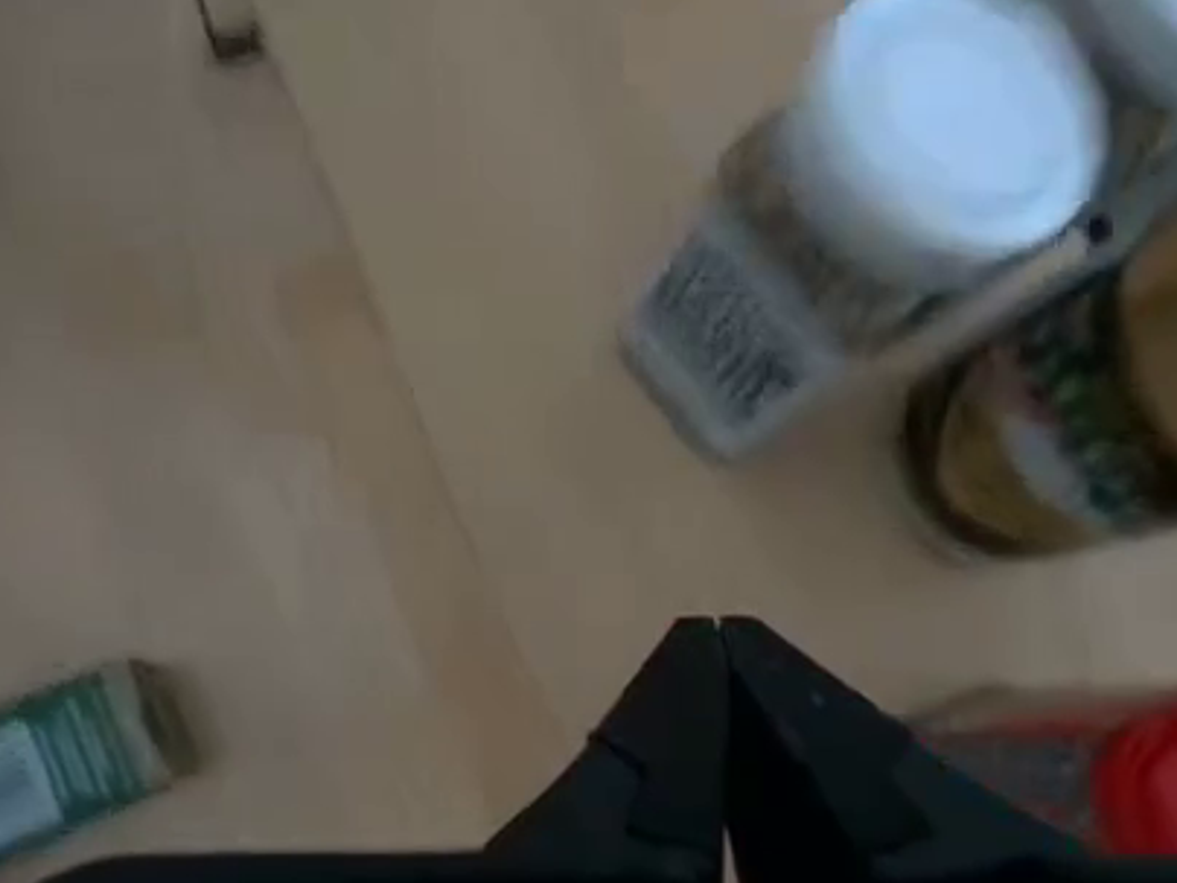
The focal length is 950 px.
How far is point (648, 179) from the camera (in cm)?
24.1
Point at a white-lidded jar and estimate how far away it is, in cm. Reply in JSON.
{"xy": [919, 173], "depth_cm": 13.1}
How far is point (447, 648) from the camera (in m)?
0.345
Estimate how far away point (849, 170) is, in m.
0.133
